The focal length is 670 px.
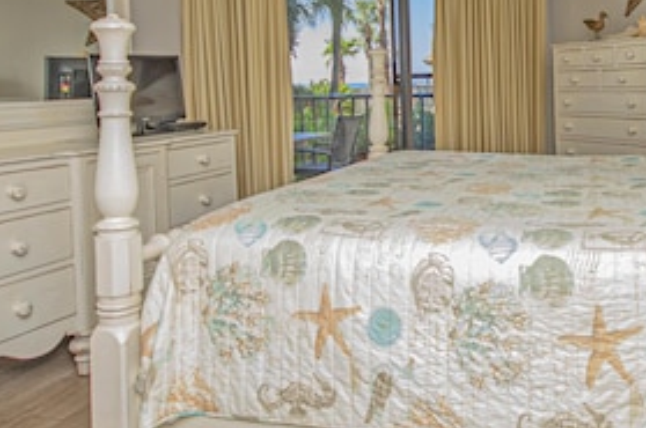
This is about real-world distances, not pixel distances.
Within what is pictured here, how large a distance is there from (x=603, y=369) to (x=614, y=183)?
88 cm

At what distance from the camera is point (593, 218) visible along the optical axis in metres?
1.68

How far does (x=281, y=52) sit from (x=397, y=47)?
2.92 ft

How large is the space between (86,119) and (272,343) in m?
2.01

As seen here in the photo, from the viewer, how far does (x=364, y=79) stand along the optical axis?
440 centimetres

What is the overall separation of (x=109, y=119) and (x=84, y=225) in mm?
1081

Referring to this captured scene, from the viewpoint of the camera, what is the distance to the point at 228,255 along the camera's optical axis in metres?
1.84

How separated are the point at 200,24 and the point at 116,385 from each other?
2.46 metres

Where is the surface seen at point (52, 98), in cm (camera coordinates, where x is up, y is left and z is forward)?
(54, 118, 324)

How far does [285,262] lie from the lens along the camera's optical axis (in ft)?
5.83

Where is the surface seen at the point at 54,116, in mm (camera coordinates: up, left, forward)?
(461, 1169, 3262)

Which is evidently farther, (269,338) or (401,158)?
(401,158)

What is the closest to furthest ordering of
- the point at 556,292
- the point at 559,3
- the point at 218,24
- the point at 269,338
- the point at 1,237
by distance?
the point at 556,292 → the point at 269,338 → the point at 1,237 → the point at 218,24 → the point at 559,3

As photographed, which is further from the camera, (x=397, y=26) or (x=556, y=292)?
(x=397, y=26)

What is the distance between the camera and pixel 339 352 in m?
1.74

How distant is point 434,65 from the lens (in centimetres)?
450

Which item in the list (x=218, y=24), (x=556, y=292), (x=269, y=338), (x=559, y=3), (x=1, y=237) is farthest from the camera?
(x=559, y=3)

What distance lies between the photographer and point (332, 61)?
14.3ft

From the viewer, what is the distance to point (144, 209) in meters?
3.15

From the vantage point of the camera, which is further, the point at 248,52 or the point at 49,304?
the point at 248,52

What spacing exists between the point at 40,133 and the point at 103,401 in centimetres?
166

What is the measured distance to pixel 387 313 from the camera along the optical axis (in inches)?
65.8

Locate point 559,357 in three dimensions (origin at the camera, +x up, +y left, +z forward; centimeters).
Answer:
(-32, -54, 152)
